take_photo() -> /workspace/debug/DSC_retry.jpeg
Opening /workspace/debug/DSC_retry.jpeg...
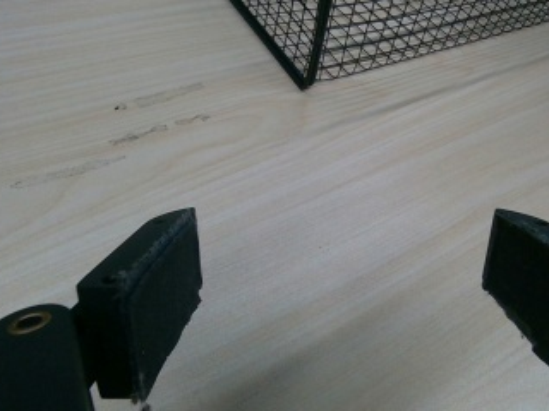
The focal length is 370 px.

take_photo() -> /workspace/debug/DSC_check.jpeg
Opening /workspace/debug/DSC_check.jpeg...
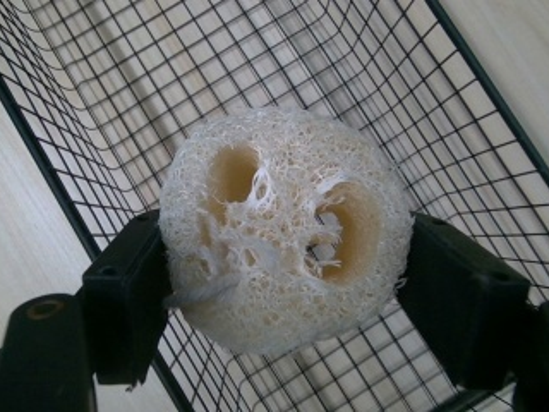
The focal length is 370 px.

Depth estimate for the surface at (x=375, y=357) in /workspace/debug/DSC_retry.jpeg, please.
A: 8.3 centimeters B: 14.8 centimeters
B
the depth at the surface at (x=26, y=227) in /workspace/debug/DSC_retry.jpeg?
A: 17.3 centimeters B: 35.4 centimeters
A
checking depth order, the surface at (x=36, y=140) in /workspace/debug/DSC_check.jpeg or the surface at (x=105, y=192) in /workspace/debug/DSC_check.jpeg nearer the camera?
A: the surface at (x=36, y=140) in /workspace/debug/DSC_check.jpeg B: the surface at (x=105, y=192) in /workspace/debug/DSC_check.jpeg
A
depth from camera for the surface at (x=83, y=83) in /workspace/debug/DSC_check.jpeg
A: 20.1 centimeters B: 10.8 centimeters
A
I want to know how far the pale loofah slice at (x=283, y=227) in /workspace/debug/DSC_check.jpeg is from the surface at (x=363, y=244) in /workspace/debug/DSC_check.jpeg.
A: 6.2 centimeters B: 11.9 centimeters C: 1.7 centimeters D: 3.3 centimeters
C
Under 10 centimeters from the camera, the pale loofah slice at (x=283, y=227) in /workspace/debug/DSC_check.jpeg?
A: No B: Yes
B
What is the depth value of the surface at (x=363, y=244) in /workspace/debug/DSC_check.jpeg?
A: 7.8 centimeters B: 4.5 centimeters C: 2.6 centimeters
A
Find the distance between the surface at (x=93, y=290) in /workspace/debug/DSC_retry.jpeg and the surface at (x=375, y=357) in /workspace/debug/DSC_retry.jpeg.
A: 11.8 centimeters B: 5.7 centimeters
A
